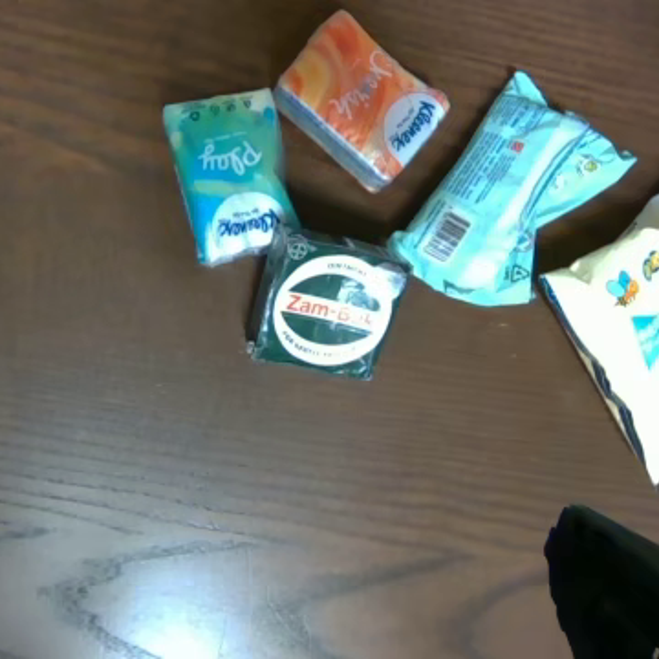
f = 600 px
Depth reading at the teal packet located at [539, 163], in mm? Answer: ~290 mm
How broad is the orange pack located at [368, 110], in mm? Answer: ~73 mm
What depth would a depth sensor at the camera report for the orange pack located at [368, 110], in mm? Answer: ~283 mm
